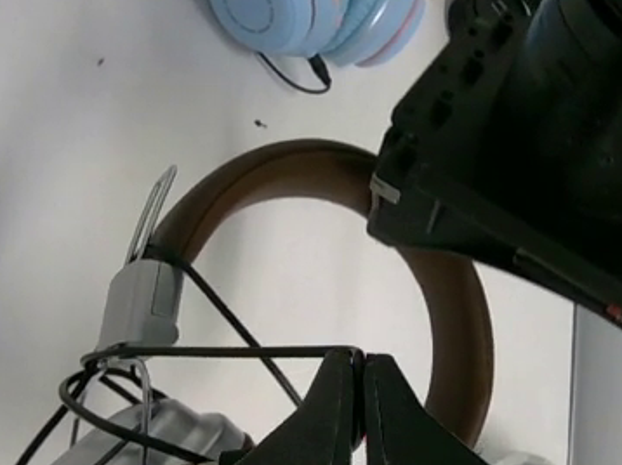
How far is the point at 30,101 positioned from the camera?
1.165 feet

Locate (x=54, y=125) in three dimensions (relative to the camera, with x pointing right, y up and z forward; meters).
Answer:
(-0.129, 0.054, 0.361)

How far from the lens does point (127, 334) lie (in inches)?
7.82

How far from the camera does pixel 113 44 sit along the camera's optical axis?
38.7 centimetres

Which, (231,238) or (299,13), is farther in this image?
(231,238)

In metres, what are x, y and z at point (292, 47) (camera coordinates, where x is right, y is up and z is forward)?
(-0.010, 0.108, 0.409)

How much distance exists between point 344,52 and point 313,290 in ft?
0.506

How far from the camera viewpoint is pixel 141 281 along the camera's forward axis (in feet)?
0.682

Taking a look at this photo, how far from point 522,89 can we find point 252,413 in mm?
299

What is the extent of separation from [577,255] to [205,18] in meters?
0.315

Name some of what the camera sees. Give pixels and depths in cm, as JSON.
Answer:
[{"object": "grey slider block", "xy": [145, 307], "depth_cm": 20.3}]

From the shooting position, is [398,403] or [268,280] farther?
[268,280]

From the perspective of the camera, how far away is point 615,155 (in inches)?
6.07

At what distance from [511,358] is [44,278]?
0.399 m

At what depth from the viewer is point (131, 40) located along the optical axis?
0.393 meters

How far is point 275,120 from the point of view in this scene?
450mm

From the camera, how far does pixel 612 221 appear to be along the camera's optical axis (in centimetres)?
17.6

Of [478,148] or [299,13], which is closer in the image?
[478,148]
